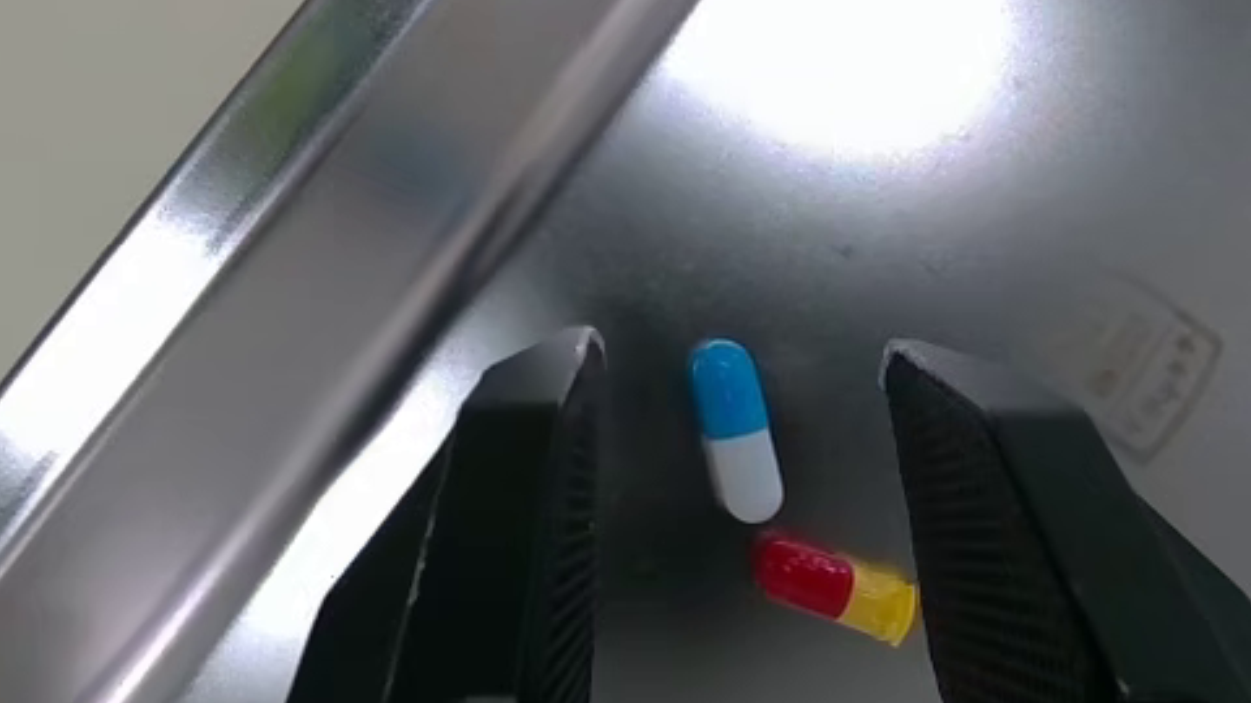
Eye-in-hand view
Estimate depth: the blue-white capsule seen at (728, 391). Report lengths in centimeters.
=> The blue-white capsule seen at (728, 391) sits about 11.8 centimeters away.
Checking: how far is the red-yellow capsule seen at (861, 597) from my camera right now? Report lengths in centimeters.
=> About 11.9 centimeters from the camera.
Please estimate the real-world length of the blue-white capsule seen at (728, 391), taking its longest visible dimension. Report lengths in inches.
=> I'd guess 0.9 inches.
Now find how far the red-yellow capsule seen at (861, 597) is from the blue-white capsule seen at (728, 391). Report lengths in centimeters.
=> That's roughly 2.9 centimeters.
